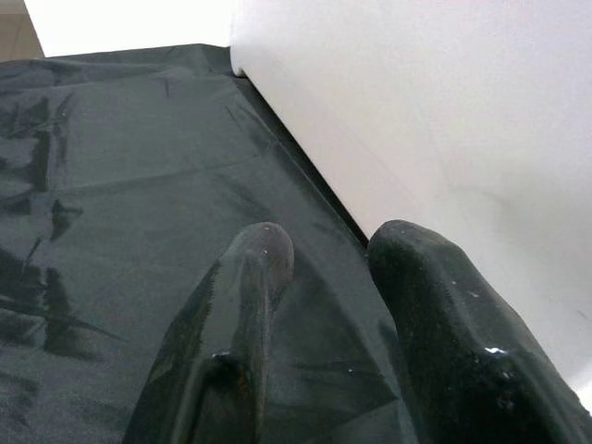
Judge whether the point at (97, 311) lies more than 400 mm away from the camera. Return a boolean. False
Is the point at (205, 235) more remote from the camera than the point at (423, 231)? Return a boolean. True
Estimate the true distance between the point at (205, 235) and the point at (190, 116). Measure in millimetres. Just the number. 182
How far is the point at (68, 260) away from the point at (68, 327) in millimetres? Just the number. 52
